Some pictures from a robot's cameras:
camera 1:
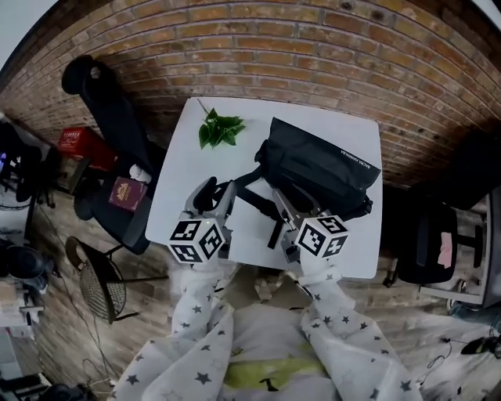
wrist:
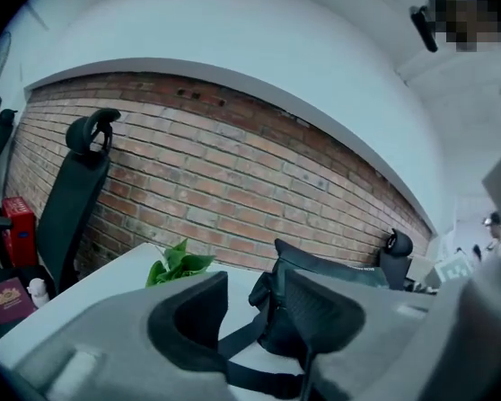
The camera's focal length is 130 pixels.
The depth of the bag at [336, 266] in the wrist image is 24.4 cm.
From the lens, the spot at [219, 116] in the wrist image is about 49.6 cm away.
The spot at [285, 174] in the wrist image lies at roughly 54.3 cm from the camera.
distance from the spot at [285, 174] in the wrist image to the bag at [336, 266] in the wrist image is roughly 39.2 cm
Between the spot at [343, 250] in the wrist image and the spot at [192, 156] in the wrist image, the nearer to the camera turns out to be the spot at [192, 156] in the wrist image.
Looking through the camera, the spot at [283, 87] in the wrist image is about 39.4 cm away.
